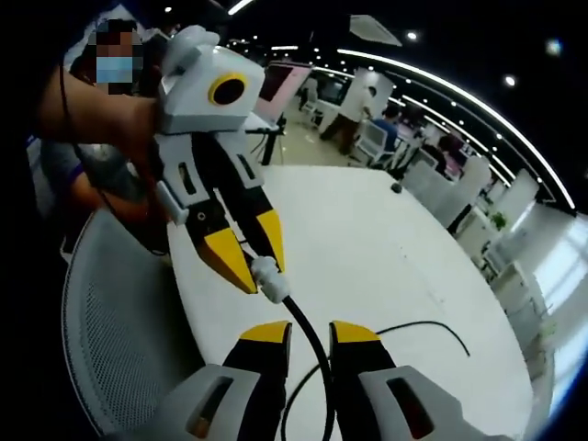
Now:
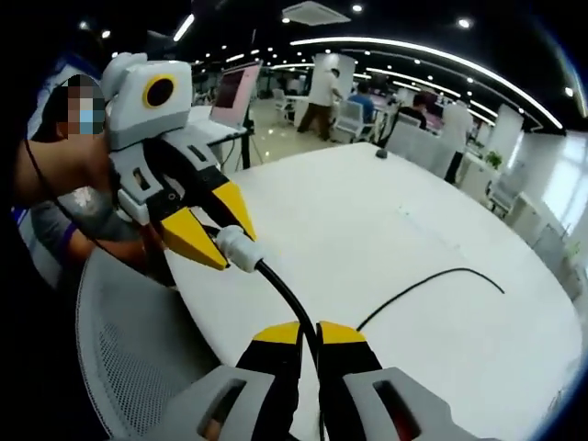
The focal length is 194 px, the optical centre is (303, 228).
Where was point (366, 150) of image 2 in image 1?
[383, 179]
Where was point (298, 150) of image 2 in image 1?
[318, 158]
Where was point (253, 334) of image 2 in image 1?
[240, 333]
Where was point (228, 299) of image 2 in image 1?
[221, 296]
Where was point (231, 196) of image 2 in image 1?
[272, 225]
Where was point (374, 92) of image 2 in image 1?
[403, 121]
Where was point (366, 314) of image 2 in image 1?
hidden
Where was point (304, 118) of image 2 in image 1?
[330, 126]
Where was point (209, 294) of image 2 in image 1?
[202, 286]
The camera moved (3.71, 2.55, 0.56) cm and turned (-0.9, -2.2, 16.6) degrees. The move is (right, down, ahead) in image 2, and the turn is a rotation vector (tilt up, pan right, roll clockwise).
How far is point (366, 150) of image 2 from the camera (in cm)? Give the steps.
Same point in image 1: (383, 179)
Lens distortion: too large to triangulate
Estimated depth ≈ 98.7 cm
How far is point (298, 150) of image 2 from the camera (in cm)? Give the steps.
Same point in image 1: (318, 158)
Lens distortion: small
With the camera's turn undone = (318, 158) rotated by (0.9, 2.2, -16.6) degrees = (304, 152)
Parallax in x = 304 - 298 = 6 px, too small to triangulate
Estimated depth ≈ 288.3 cm
